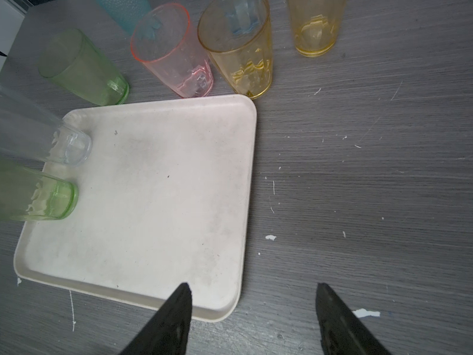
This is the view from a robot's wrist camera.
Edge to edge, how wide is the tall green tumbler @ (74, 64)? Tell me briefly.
The tall green tumbler @ (74, 64) is roughly 72 mm across.
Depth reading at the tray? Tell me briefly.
In camera coordinates, the tray has a depth of 275 mm.
